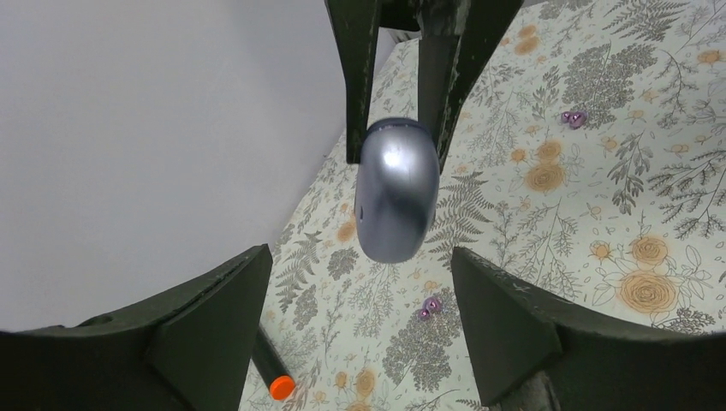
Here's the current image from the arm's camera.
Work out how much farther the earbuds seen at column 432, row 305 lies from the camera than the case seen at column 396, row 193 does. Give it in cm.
31.6 centimeters
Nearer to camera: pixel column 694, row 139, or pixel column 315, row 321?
pixel column 694, row 139
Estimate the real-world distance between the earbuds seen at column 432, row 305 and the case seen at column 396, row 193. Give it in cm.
34.5 centimeters
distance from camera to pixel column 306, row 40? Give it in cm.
73.8 centimeters
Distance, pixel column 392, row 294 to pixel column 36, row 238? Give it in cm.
49.0 centimeters
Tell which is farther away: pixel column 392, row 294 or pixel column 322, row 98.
pixel column 322, row 98
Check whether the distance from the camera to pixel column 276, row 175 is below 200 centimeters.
yes
